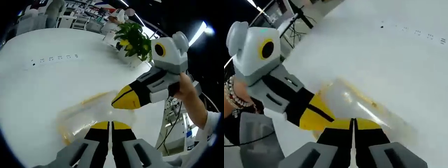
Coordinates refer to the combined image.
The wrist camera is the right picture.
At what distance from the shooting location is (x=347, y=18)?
1.462ft

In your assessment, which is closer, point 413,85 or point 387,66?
point 413,85

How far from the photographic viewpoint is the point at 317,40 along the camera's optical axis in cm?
49.7

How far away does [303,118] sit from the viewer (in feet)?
0.426

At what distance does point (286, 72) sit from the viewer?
0.160m

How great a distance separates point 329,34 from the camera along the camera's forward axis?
0.453m

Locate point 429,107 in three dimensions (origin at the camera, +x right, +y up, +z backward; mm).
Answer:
(176, -53, -140)

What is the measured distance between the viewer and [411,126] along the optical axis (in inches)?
5.93

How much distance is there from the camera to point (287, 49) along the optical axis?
1789 millimetres

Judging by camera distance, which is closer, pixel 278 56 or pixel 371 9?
pixel 278 56

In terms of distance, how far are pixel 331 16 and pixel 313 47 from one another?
286mm

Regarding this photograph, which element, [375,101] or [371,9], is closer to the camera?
[375,101]

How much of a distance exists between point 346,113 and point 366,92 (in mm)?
68

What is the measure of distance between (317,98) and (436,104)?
22.1 cm

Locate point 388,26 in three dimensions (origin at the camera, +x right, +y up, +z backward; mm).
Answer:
(173, 192, -283)

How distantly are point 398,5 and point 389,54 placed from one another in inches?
11.87

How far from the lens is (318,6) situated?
164.36 inches
